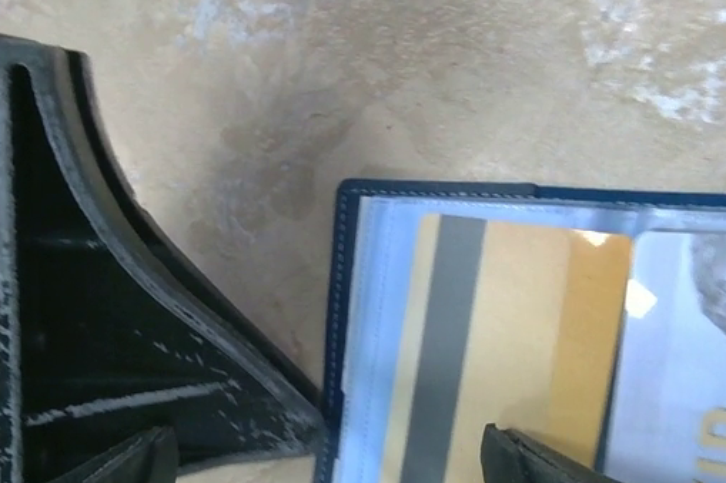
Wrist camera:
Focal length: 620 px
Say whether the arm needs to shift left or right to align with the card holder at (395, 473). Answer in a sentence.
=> Compared with the jaws, the card holder at (395, 473) is off to the right.
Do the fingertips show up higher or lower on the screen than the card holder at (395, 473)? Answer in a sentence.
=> The fingertips are higher in the picture.
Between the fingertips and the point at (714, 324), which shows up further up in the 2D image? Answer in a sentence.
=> The point at (714, 324) is further up in the 2D image.
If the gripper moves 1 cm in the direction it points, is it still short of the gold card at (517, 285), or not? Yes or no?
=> Yes.
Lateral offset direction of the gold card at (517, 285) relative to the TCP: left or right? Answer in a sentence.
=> In the photo, the gold card at (517, 285) is found to the right of the gripper.
